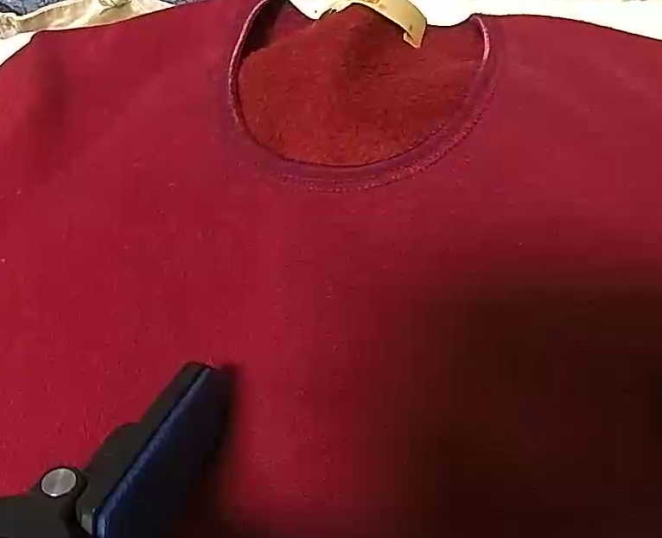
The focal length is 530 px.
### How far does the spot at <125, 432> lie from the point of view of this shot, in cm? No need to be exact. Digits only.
9

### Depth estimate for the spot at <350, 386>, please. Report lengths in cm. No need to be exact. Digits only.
11

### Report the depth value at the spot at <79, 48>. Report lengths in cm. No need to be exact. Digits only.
19

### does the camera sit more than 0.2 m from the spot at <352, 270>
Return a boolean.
False

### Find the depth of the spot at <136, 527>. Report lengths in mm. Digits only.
79

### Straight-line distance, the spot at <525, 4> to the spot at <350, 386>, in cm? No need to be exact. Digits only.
17

